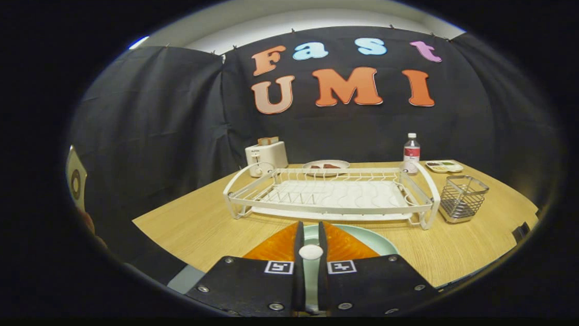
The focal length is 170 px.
**The pale green plate located at (371,237) and the surface at (434,213): distance? Measure in cm.**
12.7 centimeters

**The small flat tray located at (444,166) and the tabletop located at (203,226): distance? Measure in cm.**
90.2 centimeters

**The surface at (424,61) and the white toaster located at (266,156): distance? Measure in cm.**
106.1 centimeters

**The surface at (204,216) and the surface at (319,178): distance? Measure in cm.**
43.8 centimeters

